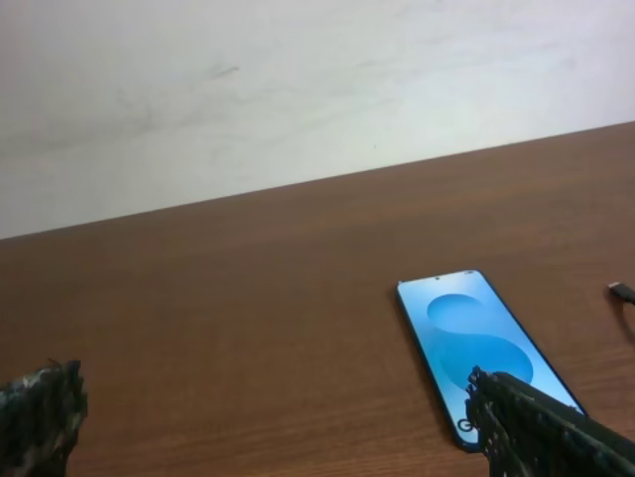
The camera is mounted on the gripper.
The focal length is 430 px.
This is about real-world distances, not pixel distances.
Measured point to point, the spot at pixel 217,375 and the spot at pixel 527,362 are 0.222 m apart.
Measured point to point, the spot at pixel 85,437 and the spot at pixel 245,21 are 0.472 m apart.
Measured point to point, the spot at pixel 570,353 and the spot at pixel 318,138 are 0.404 m apart.
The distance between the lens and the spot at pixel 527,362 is 0.294 m.
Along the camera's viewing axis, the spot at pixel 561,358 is 0.304 m out.
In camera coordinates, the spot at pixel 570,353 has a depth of 0.307 m.
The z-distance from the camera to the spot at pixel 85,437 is 0.294 m.
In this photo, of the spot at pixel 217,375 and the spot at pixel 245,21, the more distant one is the spot at pixel 245,21.
